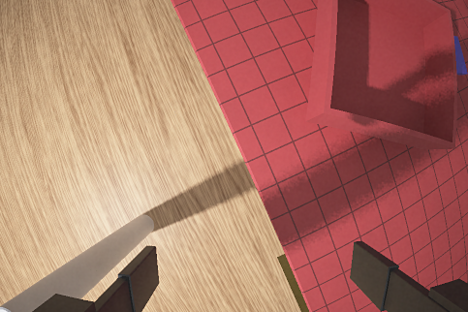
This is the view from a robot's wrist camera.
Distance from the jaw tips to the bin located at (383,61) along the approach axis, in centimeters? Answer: 17.8
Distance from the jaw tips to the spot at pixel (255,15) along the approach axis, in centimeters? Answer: 17.9
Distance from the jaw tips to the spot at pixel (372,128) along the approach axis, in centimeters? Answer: 13.4
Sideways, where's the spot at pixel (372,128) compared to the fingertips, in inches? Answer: 5.2 to the right
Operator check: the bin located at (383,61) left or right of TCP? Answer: right
